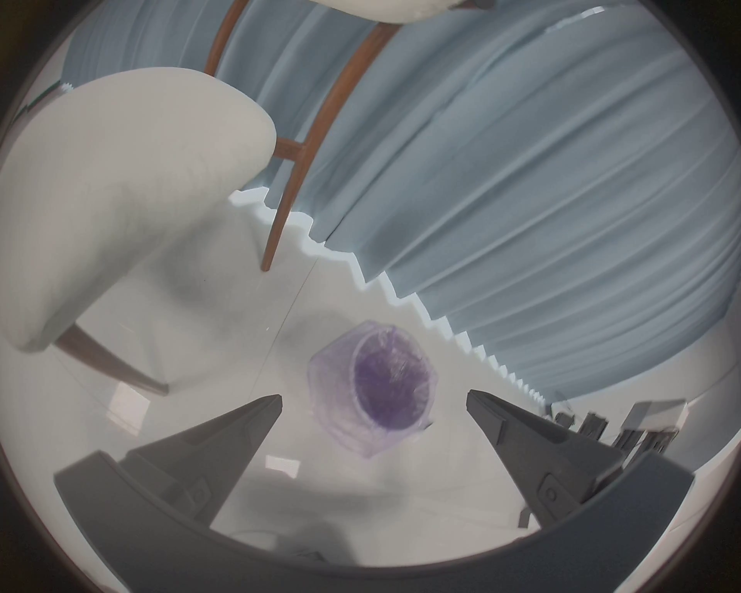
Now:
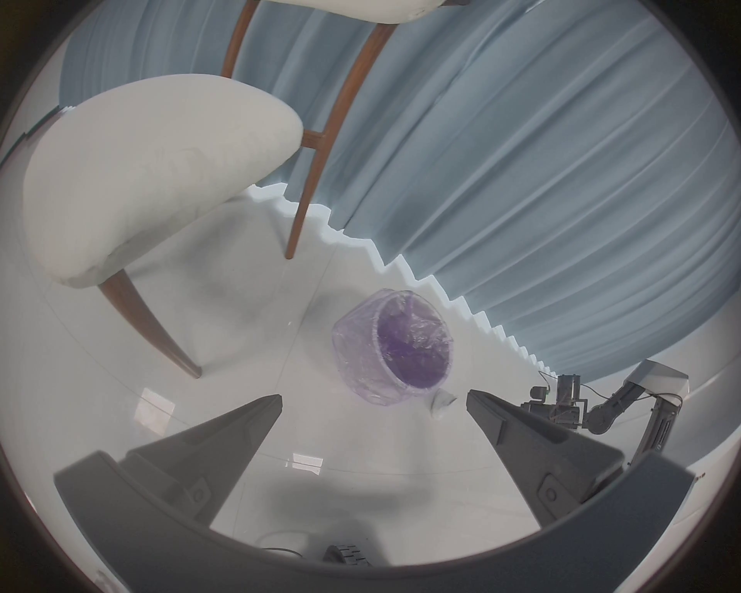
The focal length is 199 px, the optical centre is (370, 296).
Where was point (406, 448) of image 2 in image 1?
[378, 472]
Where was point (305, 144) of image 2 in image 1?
[282, 155]
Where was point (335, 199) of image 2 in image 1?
[318, 209]
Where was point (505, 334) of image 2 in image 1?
[486, 353]
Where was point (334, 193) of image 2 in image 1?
[318, 203]
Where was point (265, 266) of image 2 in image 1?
[239, 278]
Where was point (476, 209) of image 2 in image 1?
[466, 231]
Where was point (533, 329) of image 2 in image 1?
[515, 351]
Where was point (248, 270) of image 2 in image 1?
[221, 282]
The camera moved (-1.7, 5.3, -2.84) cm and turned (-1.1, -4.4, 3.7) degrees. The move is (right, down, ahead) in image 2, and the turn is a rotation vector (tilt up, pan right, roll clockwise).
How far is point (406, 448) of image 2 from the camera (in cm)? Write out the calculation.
In image 1: (378, 472)
Lens distortion: too large to triangulate
Depth ≈ 53.2 cm
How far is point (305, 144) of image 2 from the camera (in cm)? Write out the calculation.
In image 1: (282, 155)
Lens distortion: too large to triangulate
Depth ≈ 29.3 cm
